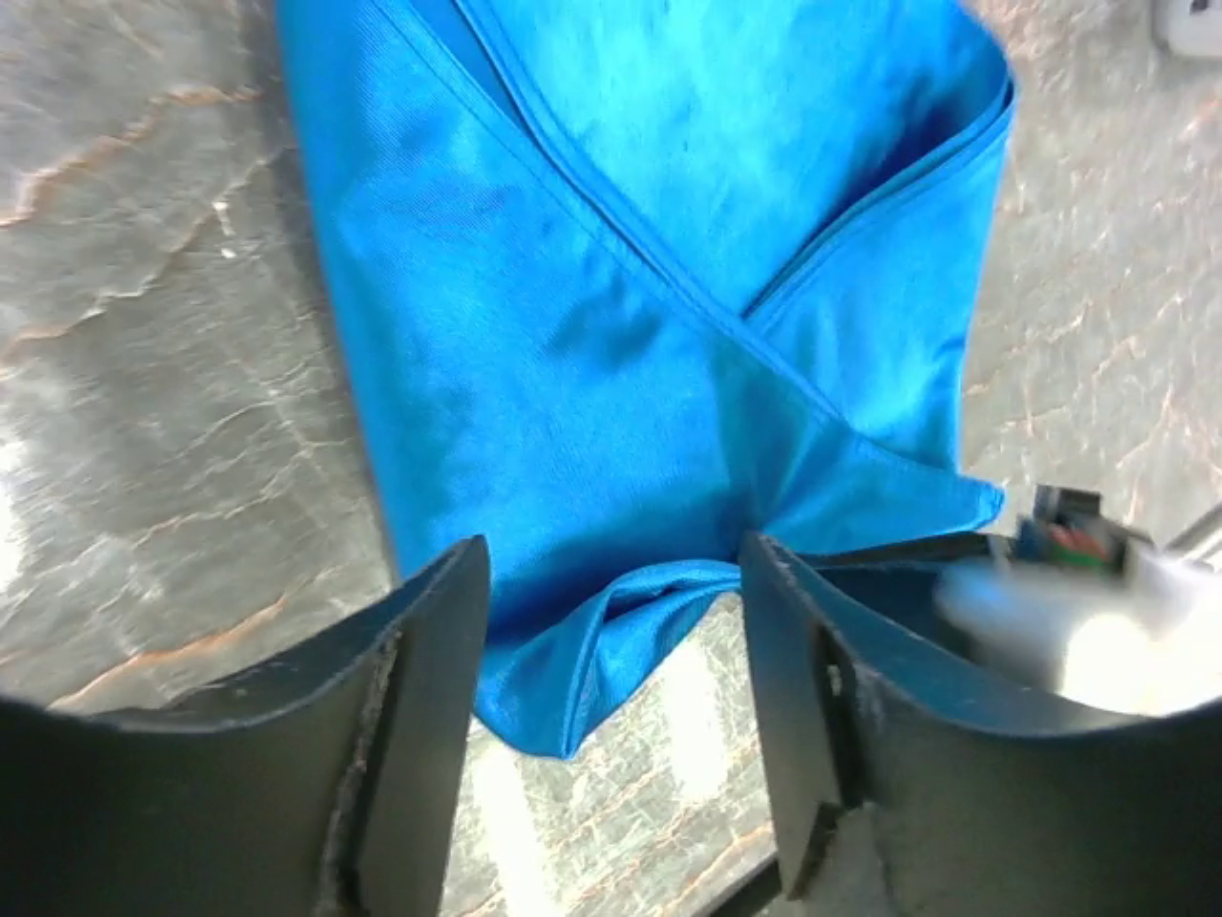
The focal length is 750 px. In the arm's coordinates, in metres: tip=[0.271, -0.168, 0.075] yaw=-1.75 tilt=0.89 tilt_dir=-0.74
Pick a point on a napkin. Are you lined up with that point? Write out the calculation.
Napkin: at (631, 287)
Where the gripper would land, going straight down: (483, 498)
Offset right in the image ≈ 0.046 m
Offset up in the image ≈ 0.057 m
Image right, in the arm's axes = (cos(yaw), sin(yaw)) = (cos(-1.75), sin(-1.75)) = (-0.178, -0.984)
Image up, in the arm's axes = (-sin(yaw), cos(yaw)) = (0.984, -0.178)
Move = offset right · image right + offset up · image up = 0.046 · (-0.178, -0.984) + 0.057 · (0.984, -0.178) = (0.048, -0.055) m
New position = tip + move = (0.271, -0.168) + (0.048, -0.055) = (0.319, -0.223) m
Length of the move = √(0.048² + (-0.055)²) = 0.073 m
Lined up (within 0.02 m)? 0.073 ≥ 0.02, so no
